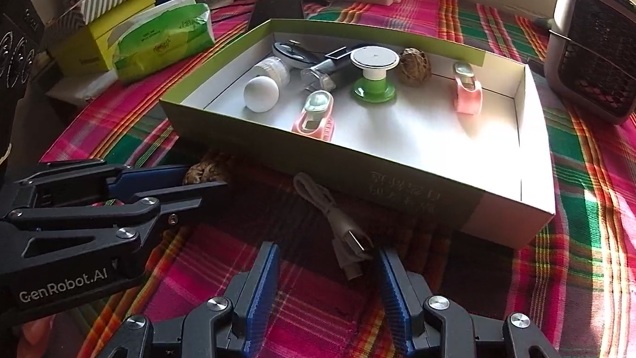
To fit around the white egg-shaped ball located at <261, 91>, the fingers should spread 2.5 centimeters.
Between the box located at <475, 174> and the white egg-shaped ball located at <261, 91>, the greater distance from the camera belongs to the white egg-shaped ball.
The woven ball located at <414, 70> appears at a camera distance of 19.1 centimeters.
